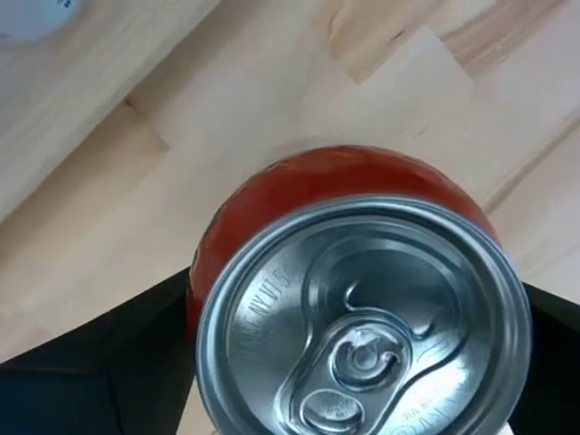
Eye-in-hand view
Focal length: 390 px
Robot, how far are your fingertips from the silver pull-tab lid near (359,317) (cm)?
~3.4 cm.
